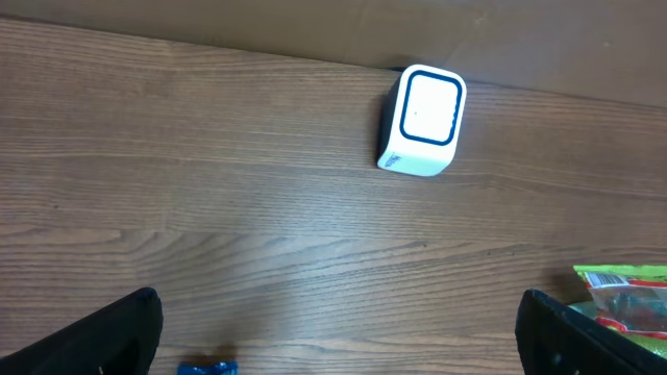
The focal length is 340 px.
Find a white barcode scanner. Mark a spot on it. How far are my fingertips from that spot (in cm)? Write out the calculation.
Where the fingertips would meet: at (331, 308), depth ≈ 9.5 cm
White barcode scanner: at (424, 102), depth ≈ 41.6 cm
Forward = object depth − fingertip depth = 41.6 − 9.5 = 32.1 cm
Right of the fingertips ≈ 11.1 cm
Down from the fingertips ≈ -13.9 cm
Distance = √(forward² + right² + down²) = √(32.1² + 11.1² + (-13.9)²) = 36.7 cm
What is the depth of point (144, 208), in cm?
39.3
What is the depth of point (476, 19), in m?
0.417
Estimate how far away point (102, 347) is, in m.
0.071
